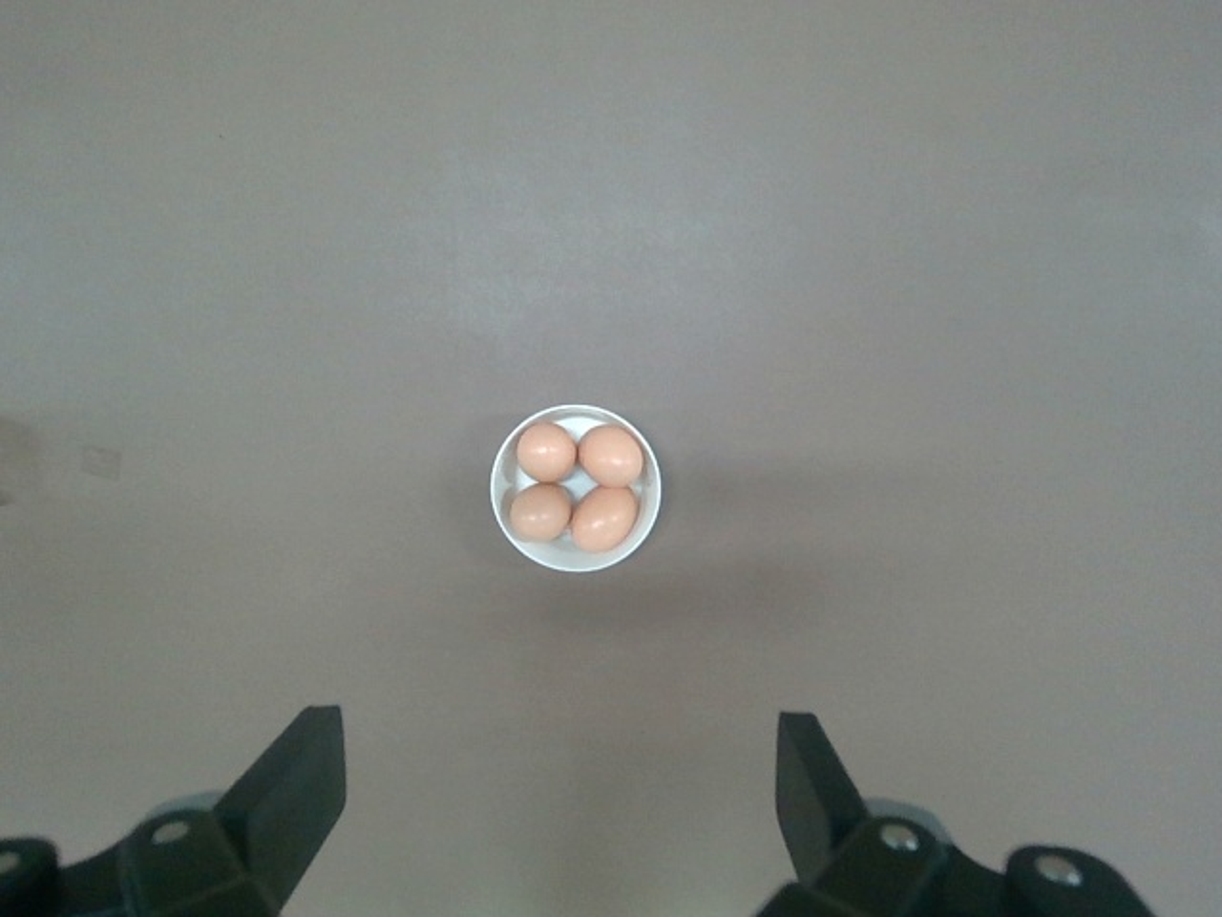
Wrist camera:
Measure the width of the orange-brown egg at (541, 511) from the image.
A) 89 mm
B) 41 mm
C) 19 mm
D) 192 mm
B
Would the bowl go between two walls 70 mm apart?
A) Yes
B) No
B
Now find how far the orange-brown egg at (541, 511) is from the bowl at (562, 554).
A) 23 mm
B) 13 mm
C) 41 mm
C
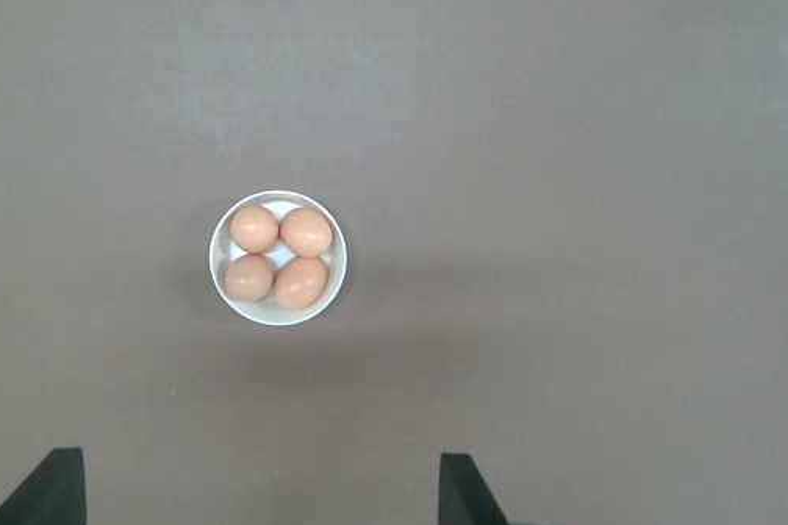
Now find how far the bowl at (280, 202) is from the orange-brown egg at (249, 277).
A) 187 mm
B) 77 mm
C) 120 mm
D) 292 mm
B
